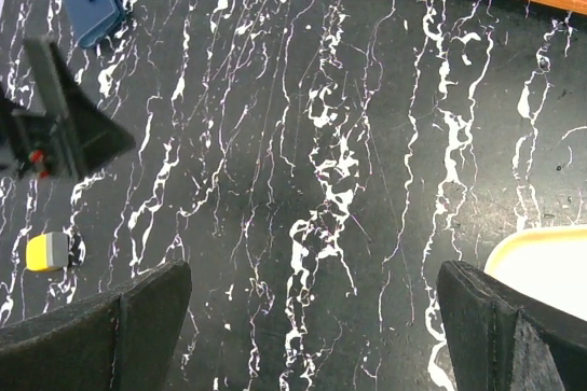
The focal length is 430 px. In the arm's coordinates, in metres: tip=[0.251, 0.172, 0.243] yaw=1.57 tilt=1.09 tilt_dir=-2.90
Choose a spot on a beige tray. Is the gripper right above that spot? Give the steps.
Beige tray: at (562, 266)
Where the gripper would land: (433, 278)
Error right in the image ≈ 0.097 m
Error up in the image ≈ 0.007 m
Image right, in the arm's axes = (cos(yaw), sin(yaw)) = (cos(1.57), sin(1.57)) = (0.001, 1.000)
Image up, in the arm's axes = (-sin(yaw), cos(yaw)) = (-1.000, 0.001)
Move = error right * image right + error up * image up = 0.097 * (0.001, 1.000) + 0.007 * (-1.000, 0.001) = (-0.007, 0.097) m
New position = tip + move = (0.251, 0.172) + (-0.007, 0.097) = (0.244, 0.269) m
Length of the move = sqrt((-0.007)^2 + 0.097^2) = 0.097 m
Lined up (within 0.02 m)? 0.097 >= 0.02, so no
